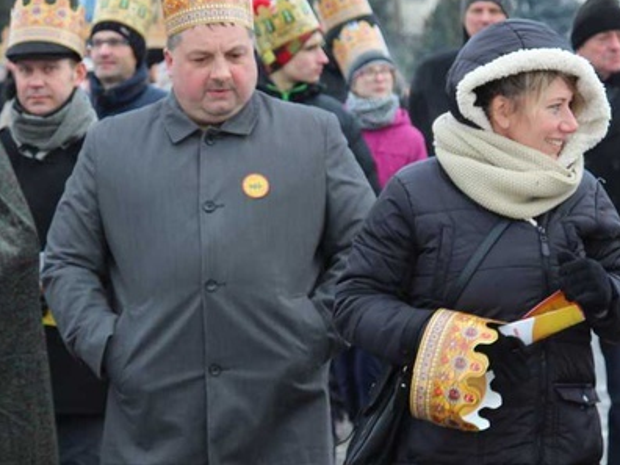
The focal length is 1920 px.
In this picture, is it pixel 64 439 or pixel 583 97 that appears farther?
pixel 64 439

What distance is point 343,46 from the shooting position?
9.56m

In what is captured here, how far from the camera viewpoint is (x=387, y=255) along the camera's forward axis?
4.46 meters

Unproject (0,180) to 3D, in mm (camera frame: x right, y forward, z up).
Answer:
(-919, 5687, 154)

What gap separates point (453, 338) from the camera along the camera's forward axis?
4.25m

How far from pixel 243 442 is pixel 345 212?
2.20 ft

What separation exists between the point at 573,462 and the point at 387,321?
530 millimetres

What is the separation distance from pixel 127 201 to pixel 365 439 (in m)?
0.97

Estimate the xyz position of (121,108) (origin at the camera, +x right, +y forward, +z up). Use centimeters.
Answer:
(-74, 747, 48)

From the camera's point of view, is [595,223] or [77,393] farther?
[77,393]

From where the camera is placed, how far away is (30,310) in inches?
225

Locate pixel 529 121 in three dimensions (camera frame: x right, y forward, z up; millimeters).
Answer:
(510, 4477, 258)

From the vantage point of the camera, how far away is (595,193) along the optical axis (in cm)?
459

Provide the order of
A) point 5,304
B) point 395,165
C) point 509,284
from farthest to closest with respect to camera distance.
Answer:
point 395,165, point 5,304, point 509,284

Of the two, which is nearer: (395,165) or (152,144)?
(152,144)

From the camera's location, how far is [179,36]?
5.10m

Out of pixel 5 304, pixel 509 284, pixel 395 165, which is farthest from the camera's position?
pixel 395 165

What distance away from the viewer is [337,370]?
8.55 meters

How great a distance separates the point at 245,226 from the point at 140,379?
474mm

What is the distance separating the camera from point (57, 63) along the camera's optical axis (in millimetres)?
6815

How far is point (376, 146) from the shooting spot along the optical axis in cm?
883

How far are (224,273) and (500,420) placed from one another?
88 centimetres

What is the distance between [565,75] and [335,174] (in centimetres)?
82
